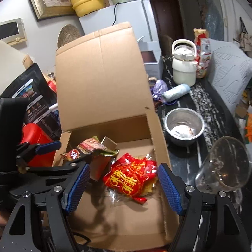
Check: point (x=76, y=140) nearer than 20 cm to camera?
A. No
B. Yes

A

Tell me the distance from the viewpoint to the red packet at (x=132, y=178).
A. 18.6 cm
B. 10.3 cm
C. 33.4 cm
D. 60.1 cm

A

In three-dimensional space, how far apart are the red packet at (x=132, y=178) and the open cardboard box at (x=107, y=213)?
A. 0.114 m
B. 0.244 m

A

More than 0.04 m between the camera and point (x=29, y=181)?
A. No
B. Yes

B

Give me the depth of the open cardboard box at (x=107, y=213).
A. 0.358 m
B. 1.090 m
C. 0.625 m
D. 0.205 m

D

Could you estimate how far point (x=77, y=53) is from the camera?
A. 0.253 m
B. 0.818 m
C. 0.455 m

A

